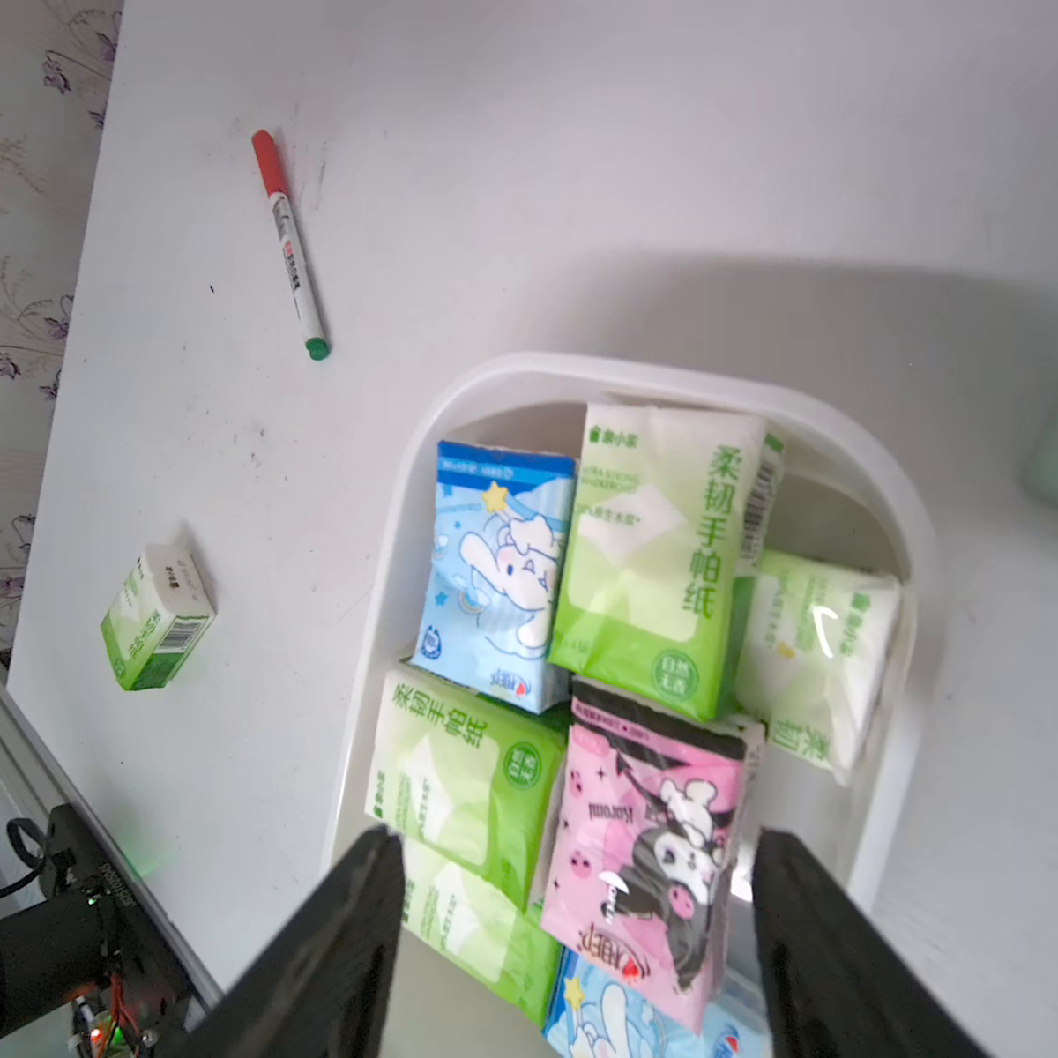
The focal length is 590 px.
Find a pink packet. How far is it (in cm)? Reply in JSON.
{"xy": [649, 826], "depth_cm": 15.4}
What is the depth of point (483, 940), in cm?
21.0
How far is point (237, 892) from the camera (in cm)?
34.6
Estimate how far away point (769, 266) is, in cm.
20.3
